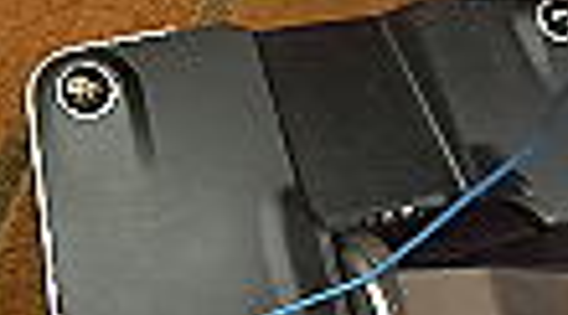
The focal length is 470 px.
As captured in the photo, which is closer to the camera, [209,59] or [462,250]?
[462,250]

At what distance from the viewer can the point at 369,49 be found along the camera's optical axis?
549 mm

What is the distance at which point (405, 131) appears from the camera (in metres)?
0.516

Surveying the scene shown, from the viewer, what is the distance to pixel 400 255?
332 mm

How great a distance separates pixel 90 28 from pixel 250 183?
1.499 feet

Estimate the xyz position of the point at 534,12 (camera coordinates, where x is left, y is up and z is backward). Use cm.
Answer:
(-29.9, 17.4, -57.2)

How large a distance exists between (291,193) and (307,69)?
0.521 ft

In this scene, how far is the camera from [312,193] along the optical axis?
478mm

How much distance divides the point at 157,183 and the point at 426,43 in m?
0.332

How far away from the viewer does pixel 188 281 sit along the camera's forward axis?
1.324ft

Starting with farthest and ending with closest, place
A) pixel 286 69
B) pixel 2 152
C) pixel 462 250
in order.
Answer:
pixel 2 152 → pixel 286 69 → pixel 462 250

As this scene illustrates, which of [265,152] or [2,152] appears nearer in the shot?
[265,152]

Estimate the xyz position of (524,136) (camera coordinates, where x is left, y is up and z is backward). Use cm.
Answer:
(-26.0, 2.3, -52.1)

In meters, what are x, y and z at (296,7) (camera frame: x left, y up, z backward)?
(-0.022, 0.264, -0.822)

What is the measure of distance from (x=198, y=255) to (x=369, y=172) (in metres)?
0.196

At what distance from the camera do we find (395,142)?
0.509 meters

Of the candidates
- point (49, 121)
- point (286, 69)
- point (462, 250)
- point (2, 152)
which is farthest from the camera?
point (2, 152)

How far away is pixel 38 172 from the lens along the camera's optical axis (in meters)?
0.408

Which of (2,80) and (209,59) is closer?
(209,59)

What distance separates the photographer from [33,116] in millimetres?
420

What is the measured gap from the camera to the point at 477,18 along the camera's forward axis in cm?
55.7

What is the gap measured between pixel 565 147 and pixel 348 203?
0.846 ft

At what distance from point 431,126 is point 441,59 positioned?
7.7 centimetres
